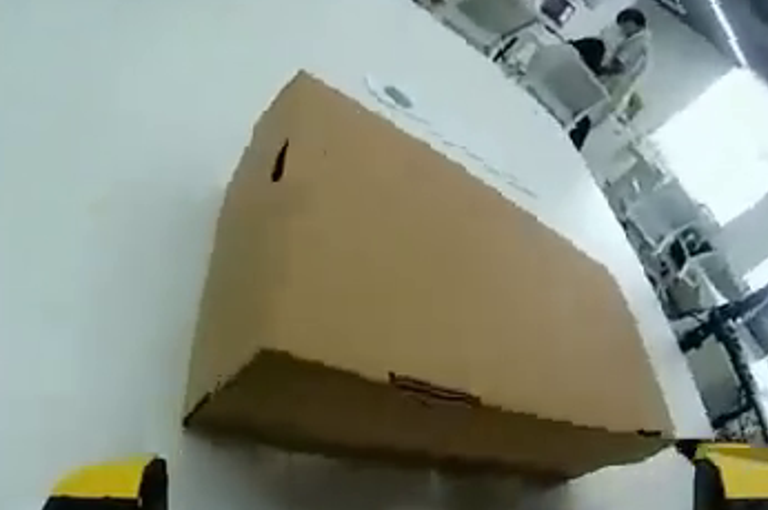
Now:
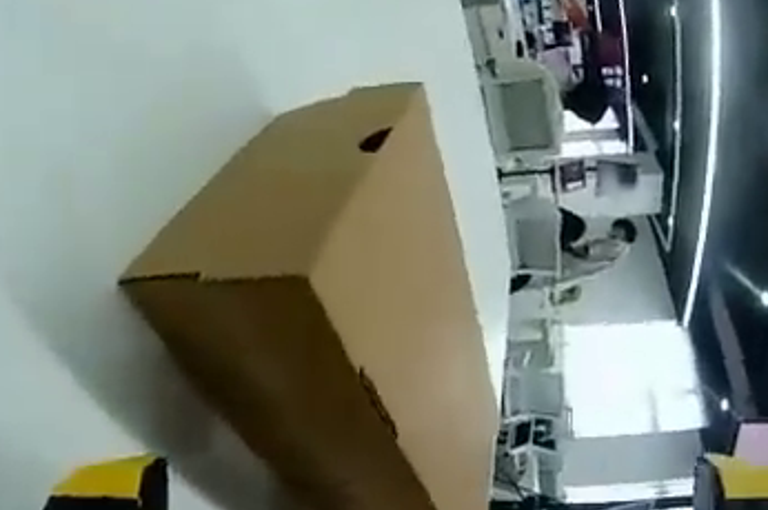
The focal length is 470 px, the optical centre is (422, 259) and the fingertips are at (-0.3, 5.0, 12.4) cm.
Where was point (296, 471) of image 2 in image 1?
[455, 465]
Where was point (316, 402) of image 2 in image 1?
[398, 418]
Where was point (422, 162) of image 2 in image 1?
[358, 131]
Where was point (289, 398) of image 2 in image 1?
[373, 428]
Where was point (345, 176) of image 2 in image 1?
[269, 218]
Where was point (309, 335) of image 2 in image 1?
[326, 383]
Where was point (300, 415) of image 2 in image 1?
[400, 432]
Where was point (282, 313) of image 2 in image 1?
[285, 382]
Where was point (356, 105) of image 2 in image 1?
[263, 137]
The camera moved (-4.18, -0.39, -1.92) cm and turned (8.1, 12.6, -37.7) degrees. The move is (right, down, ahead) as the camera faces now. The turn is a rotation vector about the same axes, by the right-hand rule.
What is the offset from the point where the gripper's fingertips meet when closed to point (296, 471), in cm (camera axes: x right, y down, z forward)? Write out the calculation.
Same point in image 1: (455, 465)
Lens distortion: noticeable, but triangulation still works here
Without the rotation = (455, 465) rotated by (-8.1, -12.6, 37.7) degrees = (184, 495)
Parallax in x = 184 - 296 = -112 px
Pixels from centre = 184 - 422 = -238 px
Depth = (focal length * move right - pixels from centre * move ahead) / parallax = (470 * (-4.18) - (-238) * (-1.92)) / (-112) = (-1964.6 - 456.96) / (-112) = -2421.56 / (-112) = 21.6 cm
Right of the camera ~ -6.4 cm
Down from the camera ~ 10.8 cm
Offset = (right, down, depth) - fingertips = (-6.4, 10.8, 21.6) - (-0.3, 5.0, 12.4) = (-6.1, 5.8, 9.2) cm
Between the fingers? no
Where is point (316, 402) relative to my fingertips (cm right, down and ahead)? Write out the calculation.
Same point in image 1: (398, 418)
Lens distortion: small
Without the rotation = (398, 418) rotated by (-8.1, -12.6, 37.7) degrees = (166, 414)
Parallax in x = 166 - 316 = -150 px
Pixels from centre = 166 - 422 = -256 px
Depth = (focal length * move right - pixels from centre * move ahead) / parallax = (470 * (-4.18) - (-256) * (-1.92)) / (-150) = (-1964.6 - 491.52) / (-150) = -2456.12 / (-150) = 16.4 cm
Right of the camera ~ -3.9 cm
Down from the camera ~ 5.2 cm
Offset = (right, down, depth) - fingertips = (-3.9, 5.2, 16.4) - (-0.3, 5.0, 12.4) = (-3.6, 0.2, 4.0) cm
Between the fingers? no
